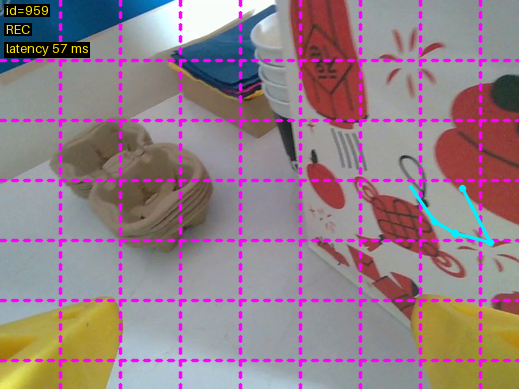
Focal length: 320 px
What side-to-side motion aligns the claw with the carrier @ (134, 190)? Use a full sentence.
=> Taken left-right from the claw, the carrier @ (134, 190) is located 137 mm to the left.
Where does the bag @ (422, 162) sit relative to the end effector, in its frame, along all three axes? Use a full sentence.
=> Measured from the fingertips in the gripper frame, the bag @ (422, 162) lies 65 mm to the right, 27 mm up and 56 mm forward.
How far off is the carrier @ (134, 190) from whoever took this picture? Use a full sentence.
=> The camera is separated from the carrier @ (134, 190) by 338 mm.
